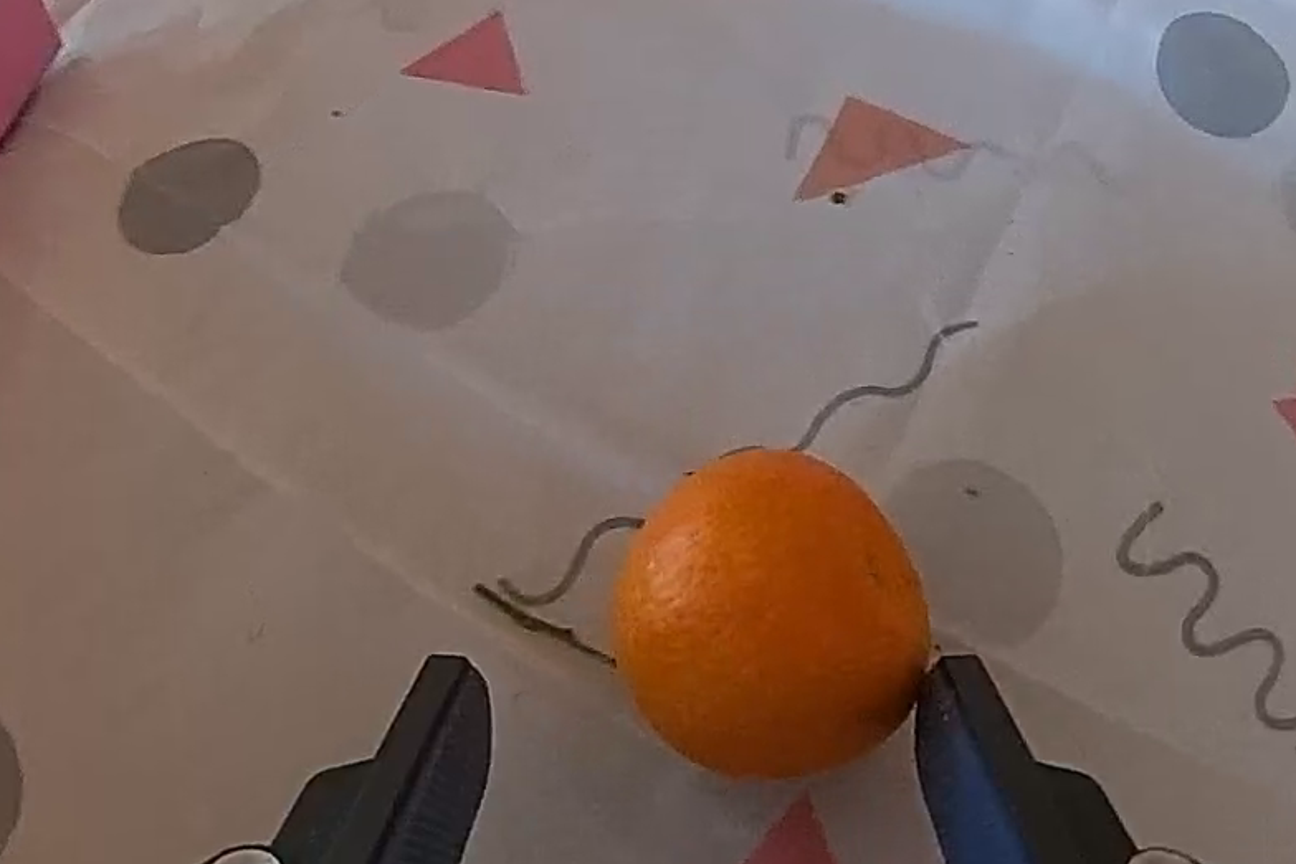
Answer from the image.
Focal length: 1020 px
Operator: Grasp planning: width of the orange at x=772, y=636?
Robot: ~37mm
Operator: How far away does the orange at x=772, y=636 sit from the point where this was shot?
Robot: ~112mm
